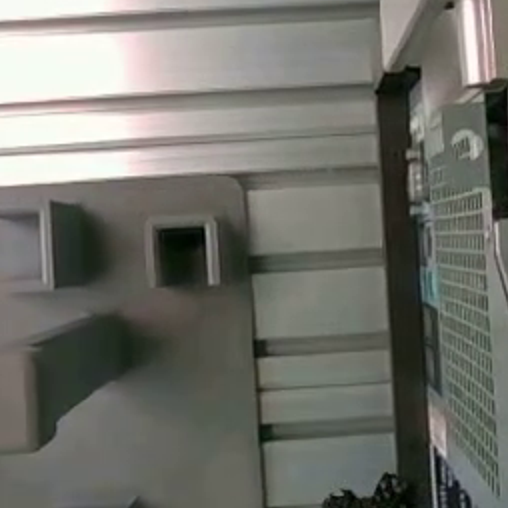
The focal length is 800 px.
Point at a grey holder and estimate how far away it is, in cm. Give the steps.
Position in the image: (7, 399)
Opposite edges: (22, 345), (50, 439)
Size in pixels = √((50 − 22)² + (439 − 345)²) = 98 px
True size ≈ 3.0 cm
Depth = focal length × true size / size in pixels = 800 × 3.0 / 98 = 24.5 cm
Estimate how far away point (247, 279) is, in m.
0.373
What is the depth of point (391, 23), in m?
0.296
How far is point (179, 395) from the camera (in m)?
0.370
